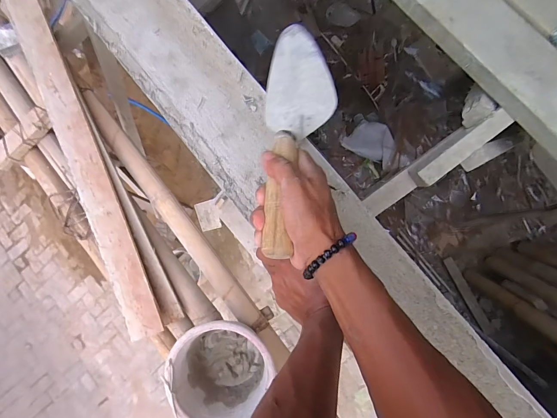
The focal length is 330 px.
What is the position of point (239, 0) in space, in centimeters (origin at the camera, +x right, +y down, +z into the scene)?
(-25.7, -135.8, 214.8)

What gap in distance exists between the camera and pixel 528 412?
362mm

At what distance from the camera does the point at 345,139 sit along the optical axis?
191.0 centimetres

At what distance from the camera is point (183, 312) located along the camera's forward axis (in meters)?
0.898

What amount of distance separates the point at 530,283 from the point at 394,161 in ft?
2.832

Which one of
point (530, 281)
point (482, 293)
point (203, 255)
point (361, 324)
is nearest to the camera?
point (361, 324)

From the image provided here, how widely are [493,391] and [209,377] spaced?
0.686m

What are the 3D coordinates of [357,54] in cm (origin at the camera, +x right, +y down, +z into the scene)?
(46.8, -91.7, 195.4)

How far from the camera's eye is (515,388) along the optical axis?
1.199 feet

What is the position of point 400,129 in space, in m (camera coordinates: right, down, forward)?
(0.647, -0.423, 1.748)

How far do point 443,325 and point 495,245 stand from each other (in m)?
1.745

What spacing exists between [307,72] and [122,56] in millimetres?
251

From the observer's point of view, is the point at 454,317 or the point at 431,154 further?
the point at 431,154

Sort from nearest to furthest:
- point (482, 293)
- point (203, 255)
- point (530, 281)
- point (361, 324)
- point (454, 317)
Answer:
point (361, 324)
point (454, 317)
point (203, 255)
point (530, 281)
point (482, 293)

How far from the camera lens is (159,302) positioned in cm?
88.1

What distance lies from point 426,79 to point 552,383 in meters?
1.642

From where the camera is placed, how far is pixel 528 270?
1.627m

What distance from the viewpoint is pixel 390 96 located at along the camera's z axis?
2020 mm

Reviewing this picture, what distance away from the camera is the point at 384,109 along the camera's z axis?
2.054 meters

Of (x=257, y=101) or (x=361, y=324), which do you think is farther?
(x=257, y=101)

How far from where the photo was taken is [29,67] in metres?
0.904

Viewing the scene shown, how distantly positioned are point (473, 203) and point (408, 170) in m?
1.239

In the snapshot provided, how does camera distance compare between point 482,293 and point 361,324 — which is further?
point 482,293
